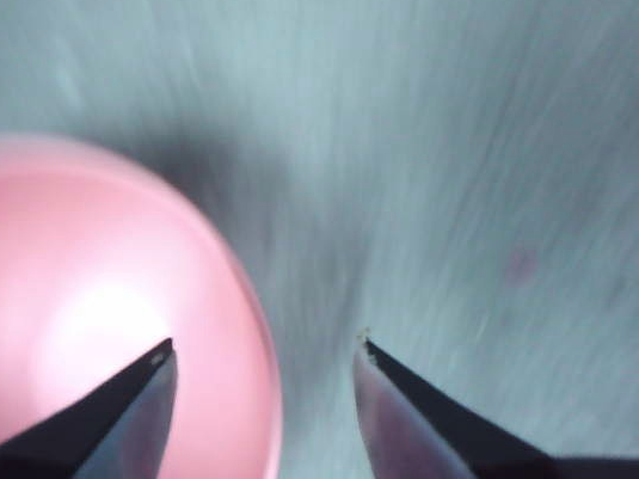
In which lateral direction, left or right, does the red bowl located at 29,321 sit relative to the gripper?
Left, judging by the image.
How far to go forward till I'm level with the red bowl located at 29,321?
Roughly 3.0 inches ahead of the tips.
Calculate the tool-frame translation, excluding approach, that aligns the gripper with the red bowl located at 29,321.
Move 3.7 inches to the left and 1.3 inches down.
